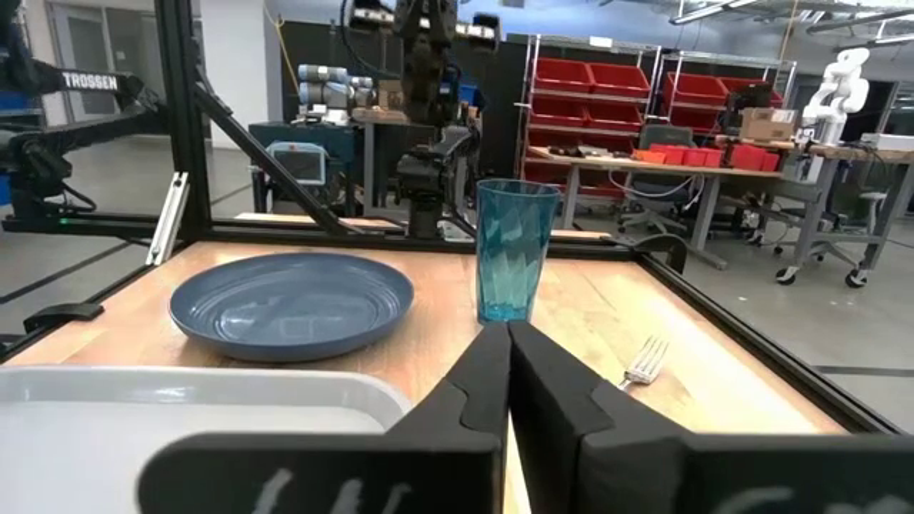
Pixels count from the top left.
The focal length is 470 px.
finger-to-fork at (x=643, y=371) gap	38.3 centimeters
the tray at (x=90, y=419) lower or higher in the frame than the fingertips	lower
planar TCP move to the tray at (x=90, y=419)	left: 27.5 centimeters, down: 16.6 centimeters
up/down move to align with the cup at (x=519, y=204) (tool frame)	down: 5.5 centimeters
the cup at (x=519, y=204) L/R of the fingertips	right
